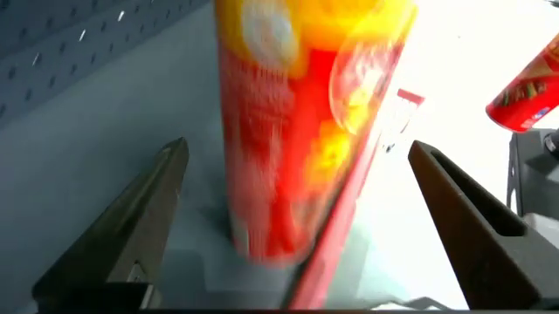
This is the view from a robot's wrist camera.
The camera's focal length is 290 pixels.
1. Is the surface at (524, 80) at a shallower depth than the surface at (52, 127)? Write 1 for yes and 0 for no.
0
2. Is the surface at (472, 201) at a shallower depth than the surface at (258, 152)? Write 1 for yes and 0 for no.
1
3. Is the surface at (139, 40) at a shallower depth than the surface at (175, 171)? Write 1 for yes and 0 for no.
0
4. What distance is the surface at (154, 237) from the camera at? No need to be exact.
9 centimeters, roughly.
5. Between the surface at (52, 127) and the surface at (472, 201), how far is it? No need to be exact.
About 33 centimeters apart.
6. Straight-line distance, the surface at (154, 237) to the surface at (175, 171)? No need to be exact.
About 3 centimeters.
